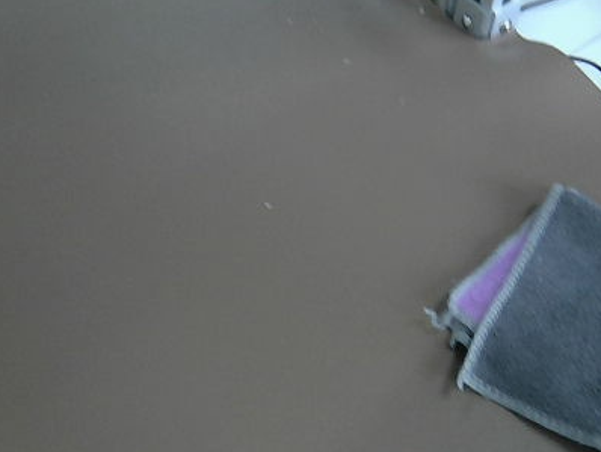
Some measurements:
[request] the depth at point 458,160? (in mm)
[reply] 422 mm
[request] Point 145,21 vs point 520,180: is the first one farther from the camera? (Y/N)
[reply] Y
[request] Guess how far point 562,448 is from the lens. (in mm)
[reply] 322 mm
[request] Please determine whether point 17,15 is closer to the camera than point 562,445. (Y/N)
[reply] N
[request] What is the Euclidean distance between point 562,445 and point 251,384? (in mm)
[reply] 154 mm
